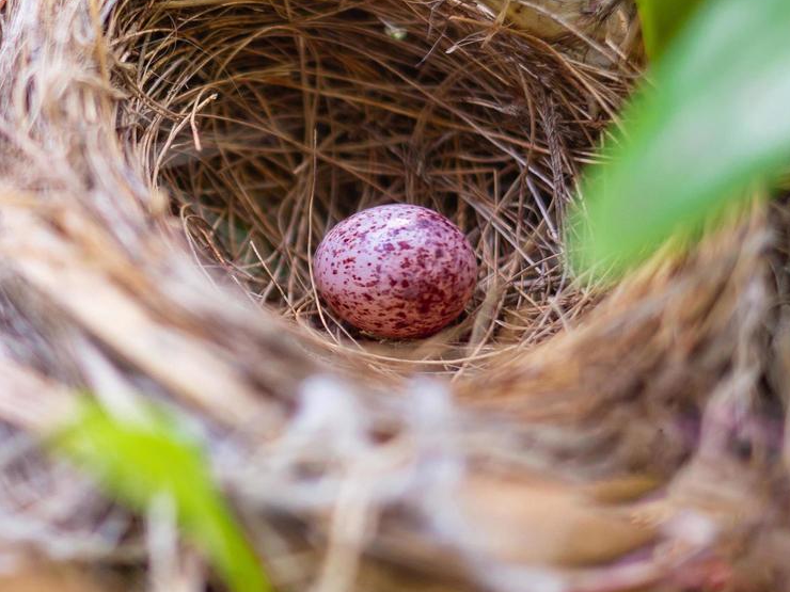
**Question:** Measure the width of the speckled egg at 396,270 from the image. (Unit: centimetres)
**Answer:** 1.9 cm.

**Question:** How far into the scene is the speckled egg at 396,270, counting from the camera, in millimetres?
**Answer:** 204 mm.

